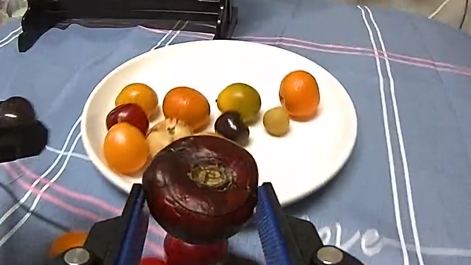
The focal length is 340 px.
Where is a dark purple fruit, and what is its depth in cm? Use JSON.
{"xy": [231, 127], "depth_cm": 29.0}
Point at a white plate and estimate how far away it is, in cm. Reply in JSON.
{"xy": [301, 161], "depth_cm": 28.0}
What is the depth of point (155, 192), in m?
0.110
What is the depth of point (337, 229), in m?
0.224
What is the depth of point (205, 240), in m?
0.108
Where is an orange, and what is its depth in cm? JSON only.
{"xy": [298, 89], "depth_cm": 31.0}
